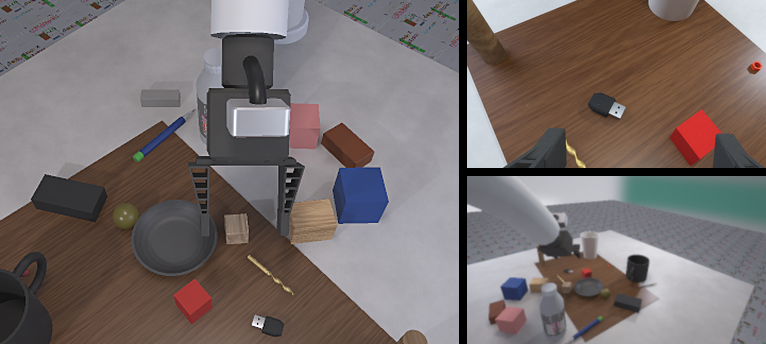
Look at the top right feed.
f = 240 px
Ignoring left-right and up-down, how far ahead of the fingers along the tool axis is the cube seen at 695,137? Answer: 0.074 metres.
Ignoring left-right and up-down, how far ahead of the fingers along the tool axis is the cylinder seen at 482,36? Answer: 0.105 metres.
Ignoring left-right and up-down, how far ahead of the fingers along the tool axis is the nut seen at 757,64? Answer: 0.160 metres.
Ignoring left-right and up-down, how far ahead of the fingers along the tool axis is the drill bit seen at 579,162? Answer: 0.073 metres.
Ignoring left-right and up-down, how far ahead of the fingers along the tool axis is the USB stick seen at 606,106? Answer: 0.104 metres.
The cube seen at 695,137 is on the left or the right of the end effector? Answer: Right.
